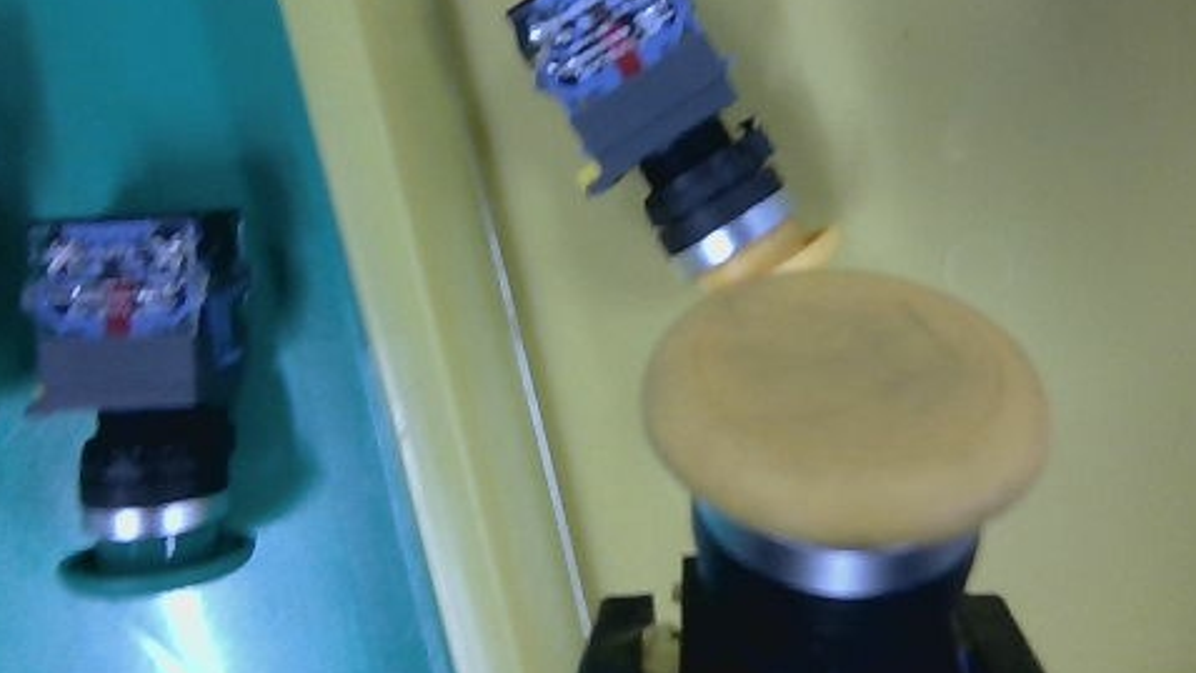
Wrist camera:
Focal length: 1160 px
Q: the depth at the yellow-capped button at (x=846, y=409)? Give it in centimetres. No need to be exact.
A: 12 cm
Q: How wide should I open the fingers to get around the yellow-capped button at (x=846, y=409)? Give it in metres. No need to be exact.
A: 0.04 m
